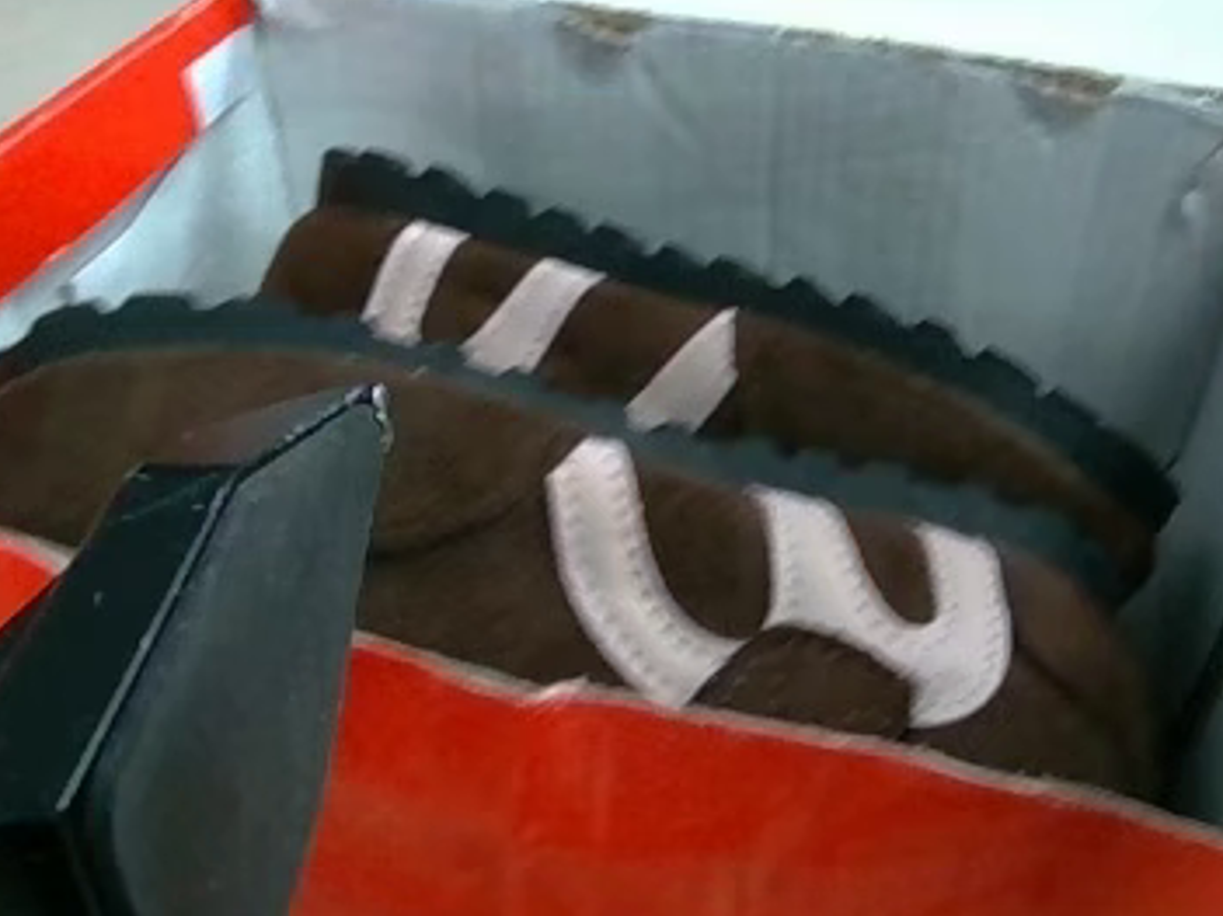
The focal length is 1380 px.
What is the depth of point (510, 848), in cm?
14.5
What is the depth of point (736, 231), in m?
0.255
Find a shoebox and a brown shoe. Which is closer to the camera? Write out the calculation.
Shoebox: at (601, 896), depth ≈ 14.6 cm
Brown shoe: at (747, 374), depth ≈ 21.8 cm
Compare the depths: 14.6 < 21.8
Closer: shoebox
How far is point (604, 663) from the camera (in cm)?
17.5
